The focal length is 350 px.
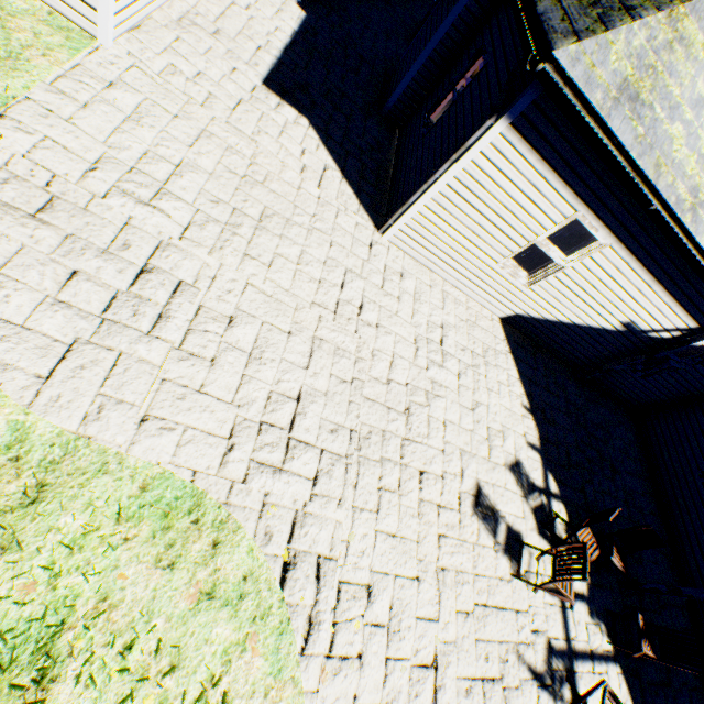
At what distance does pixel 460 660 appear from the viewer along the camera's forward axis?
438cm

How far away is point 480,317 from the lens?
777cm

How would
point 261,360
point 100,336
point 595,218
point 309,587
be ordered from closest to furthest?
point 100,336 → point 309,587 → point 261,360 → point 595,218

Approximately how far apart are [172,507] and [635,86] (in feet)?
23.8

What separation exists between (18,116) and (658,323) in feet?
36.4

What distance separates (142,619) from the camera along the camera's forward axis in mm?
2891

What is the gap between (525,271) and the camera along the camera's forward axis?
7453 mm

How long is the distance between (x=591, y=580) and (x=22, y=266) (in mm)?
9587

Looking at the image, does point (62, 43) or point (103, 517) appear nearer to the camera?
point (103, 517)

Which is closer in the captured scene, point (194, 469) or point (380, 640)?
point (194, 469)

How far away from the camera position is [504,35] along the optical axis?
19.4 ft

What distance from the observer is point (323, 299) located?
5.34 metres

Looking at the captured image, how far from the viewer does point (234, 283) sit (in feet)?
15.0

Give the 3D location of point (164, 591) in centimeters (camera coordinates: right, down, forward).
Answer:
(-162, 206, 304)

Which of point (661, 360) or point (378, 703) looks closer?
point (378, 703)

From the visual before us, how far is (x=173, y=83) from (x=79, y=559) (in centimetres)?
619

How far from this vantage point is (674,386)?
9469 mm

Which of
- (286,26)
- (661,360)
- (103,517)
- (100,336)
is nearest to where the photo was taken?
(103,517)

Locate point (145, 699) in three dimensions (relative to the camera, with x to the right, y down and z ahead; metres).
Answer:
(-1.60, 2.69, 2.73)

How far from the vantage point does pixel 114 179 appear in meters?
4.17

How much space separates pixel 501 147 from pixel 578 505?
6885 mm

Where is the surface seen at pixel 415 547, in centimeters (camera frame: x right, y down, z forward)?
(83, 257, 462)

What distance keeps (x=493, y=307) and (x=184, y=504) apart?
7.09 m
